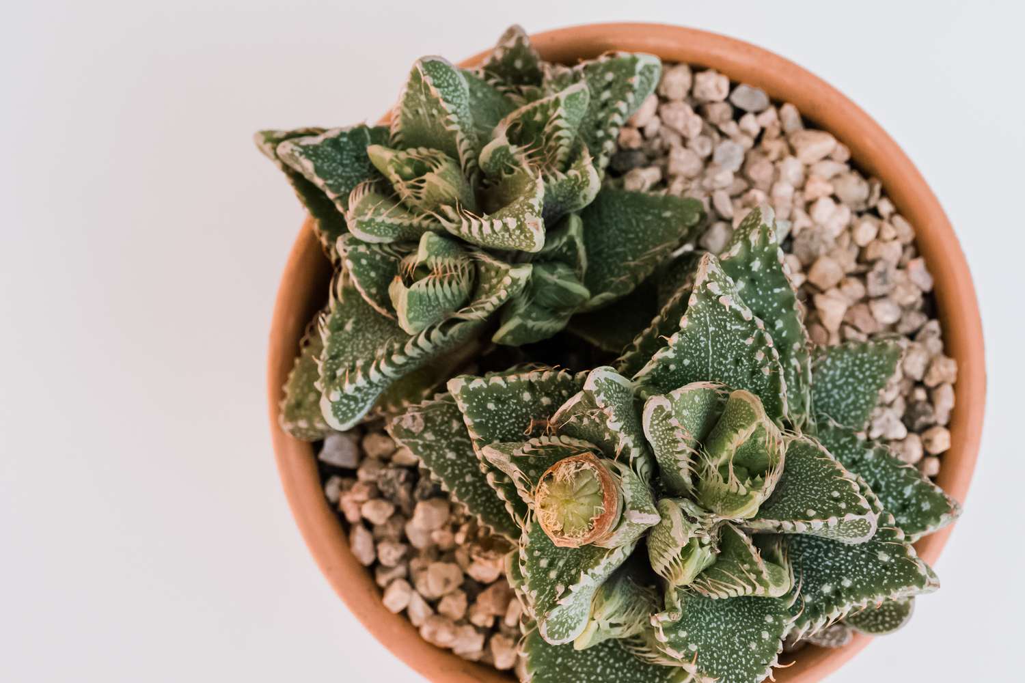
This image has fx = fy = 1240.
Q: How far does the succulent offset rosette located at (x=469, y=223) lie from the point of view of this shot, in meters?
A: 0.190 m.
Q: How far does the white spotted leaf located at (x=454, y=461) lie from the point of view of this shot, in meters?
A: 0.208 m.
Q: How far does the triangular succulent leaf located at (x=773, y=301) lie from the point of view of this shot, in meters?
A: 0.198 m.
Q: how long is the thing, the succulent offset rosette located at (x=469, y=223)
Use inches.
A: 3.2 in.
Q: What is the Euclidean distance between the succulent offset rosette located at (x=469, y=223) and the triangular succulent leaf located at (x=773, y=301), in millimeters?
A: 50 mm.
